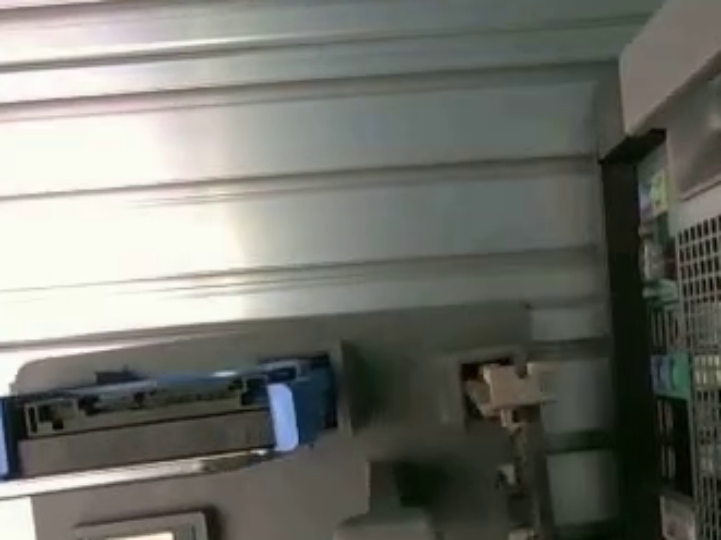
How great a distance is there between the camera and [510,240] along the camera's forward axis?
369mm

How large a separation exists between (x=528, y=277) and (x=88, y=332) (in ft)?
0.62

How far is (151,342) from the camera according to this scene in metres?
0.36

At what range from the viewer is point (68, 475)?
0.21m

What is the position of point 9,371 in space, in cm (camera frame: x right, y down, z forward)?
(-14.9, 4.4, 36.7)

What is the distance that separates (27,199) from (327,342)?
14.1cm

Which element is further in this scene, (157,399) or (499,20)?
(499,20)

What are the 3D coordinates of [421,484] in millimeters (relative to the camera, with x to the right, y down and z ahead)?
(25, 89, 350)

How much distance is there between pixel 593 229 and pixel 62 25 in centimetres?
24.1

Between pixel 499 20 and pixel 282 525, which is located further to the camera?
pixel 499 20

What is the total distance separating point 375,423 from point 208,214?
113 mm

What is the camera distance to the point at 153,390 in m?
0.21

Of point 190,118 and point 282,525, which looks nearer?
point 282,525

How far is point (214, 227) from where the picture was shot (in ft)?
1.22

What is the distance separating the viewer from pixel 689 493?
1.004 feet

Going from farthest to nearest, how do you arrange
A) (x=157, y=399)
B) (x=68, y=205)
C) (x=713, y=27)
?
(x=68, y=205) → (x=713, y=27) → (x=157, y=399)

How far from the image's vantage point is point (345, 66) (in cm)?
37.6

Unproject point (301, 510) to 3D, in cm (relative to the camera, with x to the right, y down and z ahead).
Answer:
(-2.4, 10.0, 35.0)

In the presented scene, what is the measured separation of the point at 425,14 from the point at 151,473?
0.24m

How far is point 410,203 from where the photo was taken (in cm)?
37.1

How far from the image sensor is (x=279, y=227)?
1.216 ft

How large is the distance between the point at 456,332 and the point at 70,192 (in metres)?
0.17

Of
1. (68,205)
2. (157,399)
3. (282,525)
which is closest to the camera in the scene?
(157,399)
